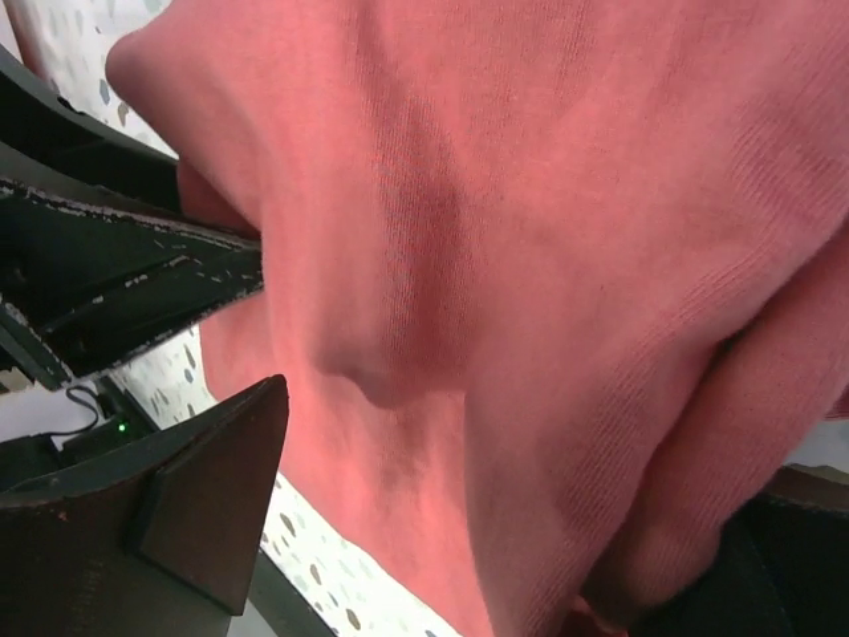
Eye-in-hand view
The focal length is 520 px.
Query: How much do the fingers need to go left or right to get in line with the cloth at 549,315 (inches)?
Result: 0.9 in right, roughly.
